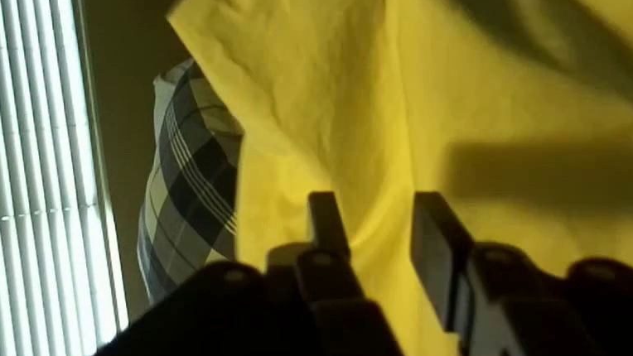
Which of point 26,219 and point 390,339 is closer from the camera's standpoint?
point 390,339

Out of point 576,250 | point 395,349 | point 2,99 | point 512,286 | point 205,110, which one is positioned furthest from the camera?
point 2,99

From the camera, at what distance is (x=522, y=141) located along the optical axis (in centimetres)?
18.2

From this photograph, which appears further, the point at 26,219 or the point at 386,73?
the point at 26,219

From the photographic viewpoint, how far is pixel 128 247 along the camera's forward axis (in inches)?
65.96

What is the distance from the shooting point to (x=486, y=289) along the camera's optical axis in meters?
0.119

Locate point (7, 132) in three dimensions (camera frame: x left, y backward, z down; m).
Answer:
(0.745, -1.407, -0.108)

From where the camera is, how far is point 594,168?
0.177 meters

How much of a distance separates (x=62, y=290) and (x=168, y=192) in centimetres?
60.7

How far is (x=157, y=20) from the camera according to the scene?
5.680ft

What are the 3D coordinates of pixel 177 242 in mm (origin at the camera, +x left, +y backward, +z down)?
(253, -1092, 118)

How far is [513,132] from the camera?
0.182 m

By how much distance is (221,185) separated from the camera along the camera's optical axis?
0.998m

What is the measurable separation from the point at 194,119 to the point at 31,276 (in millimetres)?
717

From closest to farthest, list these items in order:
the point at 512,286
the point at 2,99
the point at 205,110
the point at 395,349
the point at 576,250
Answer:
the point at 395,349, the point at 512,286, the point at 576,250, the point at 205,110, the point at 2,99

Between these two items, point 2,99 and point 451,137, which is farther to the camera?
point 2,99

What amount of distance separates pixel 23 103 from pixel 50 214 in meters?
0.285

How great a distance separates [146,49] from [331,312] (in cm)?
173.0

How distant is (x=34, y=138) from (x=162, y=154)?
1.747 feet

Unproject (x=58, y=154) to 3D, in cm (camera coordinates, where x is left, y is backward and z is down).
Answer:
(65.9, -150.3, -6.0)

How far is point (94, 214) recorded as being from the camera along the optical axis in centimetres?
157.4

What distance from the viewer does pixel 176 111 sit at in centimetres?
109.0

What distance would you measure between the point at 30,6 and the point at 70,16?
0.107 meters
